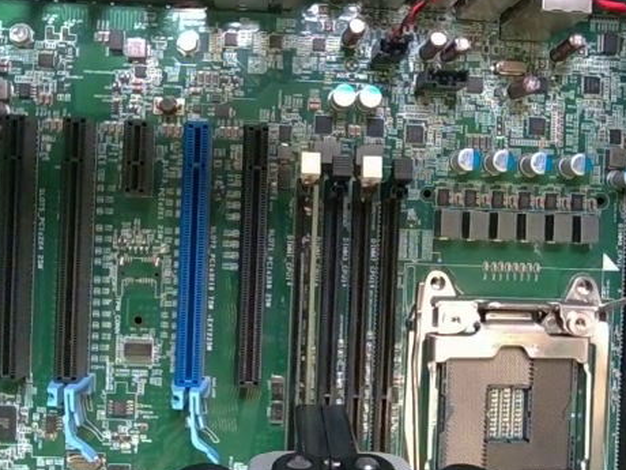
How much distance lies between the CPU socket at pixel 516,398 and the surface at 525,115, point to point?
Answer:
It comes to 10.5 centimeters.
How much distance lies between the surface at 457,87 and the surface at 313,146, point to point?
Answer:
It comes to 5.5 centimeters.
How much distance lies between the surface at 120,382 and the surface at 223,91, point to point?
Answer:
It comes to 11.0 centimeters.
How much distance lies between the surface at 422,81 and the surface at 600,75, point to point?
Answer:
It comes to 7.1 centimeters.
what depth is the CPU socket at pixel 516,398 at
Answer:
It's about 20.3 centimeters away.
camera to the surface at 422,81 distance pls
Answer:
The depth is 19.3 centimeters.
